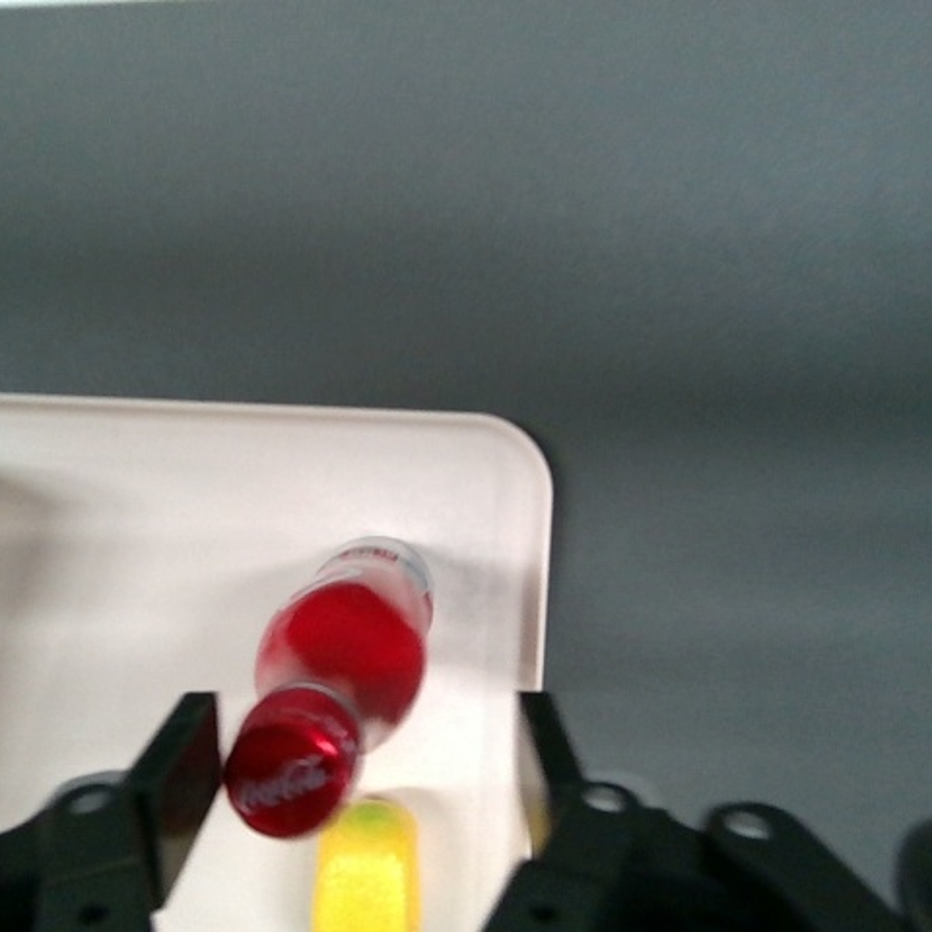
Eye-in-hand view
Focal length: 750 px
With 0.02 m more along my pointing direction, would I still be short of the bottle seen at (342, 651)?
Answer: yes
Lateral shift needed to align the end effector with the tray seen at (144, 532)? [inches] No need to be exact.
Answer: Close to 4 in left.
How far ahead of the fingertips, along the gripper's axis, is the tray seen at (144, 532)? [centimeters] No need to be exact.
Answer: The tray seen at (144, 532) is 19 cm ahead.
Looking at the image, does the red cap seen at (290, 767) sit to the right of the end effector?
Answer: no
